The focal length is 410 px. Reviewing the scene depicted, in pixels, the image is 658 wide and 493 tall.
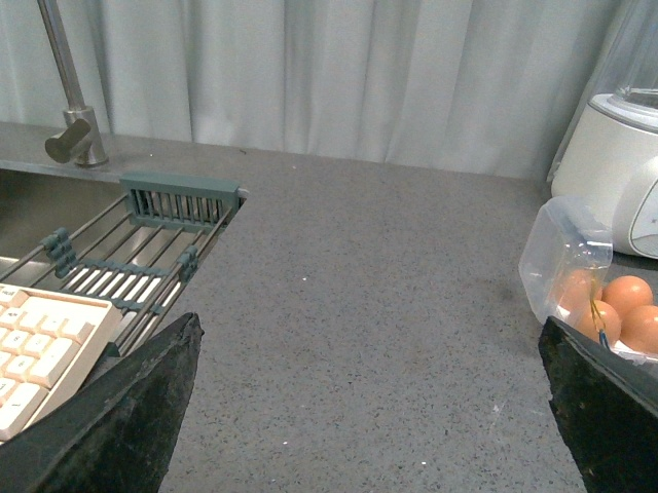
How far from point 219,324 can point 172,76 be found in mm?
530

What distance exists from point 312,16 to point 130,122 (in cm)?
39.7

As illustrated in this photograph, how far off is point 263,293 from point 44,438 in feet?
1.228

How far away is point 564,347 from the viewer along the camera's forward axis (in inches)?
3.51

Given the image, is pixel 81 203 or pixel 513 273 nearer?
pixel 513 273

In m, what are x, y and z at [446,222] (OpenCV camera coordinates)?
(0.169, -0.043, 0.587)

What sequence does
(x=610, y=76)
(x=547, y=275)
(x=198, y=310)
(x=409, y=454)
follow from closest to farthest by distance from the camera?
1. (x=409, y=454)
2. (x=547, y=275)
3. (x=198, y=310)
4. (x=610, y=76)

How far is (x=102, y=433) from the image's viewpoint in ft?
0.209

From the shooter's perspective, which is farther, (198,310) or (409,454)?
(198,310)

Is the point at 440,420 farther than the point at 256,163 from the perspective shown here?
No

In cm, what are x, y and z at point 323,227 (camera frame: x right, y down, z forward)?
(-0.7, -3.4, 55.8)

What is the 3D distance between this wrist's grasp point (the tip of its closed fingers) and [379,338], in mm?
294

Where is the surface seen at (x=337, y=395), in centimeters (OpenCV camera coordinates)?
(0.7, 11.5, 32.9)

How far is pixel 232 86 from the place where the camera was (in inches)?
28.38

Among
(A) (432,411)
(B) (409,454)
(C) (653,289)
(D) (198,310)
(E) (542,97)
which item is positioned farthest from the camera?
(E) (542,97)

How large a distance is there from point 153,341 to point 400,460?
0.253 m

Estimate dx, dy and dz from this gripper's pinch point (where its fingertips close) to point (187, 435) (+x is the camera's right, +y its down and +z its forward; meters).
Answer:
(-0.112, 0.114, 0.193)

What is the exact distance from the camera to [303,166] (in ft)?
2.410

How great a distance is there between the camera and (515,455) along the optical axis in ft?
0.963

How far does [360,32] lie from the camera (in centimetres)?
63.5

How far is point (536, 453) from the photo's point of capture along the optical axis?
0.295m

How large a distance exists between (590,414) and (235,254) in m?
0.445

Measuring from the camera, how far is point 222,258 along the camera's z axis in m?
0.487

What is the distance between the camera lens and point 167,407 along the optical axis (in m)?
0.083

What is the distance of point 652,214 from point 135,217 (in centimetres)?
72.2

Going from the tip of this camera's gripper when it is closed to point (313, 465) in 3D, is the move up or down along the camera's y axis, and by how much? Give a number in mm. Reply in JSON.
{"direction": "down", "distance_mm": 128}

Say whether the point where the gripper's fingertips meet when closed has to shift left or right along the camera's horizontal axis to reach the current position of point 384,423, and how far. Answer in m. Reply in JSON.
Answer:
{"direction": "right", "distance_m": 0.032}
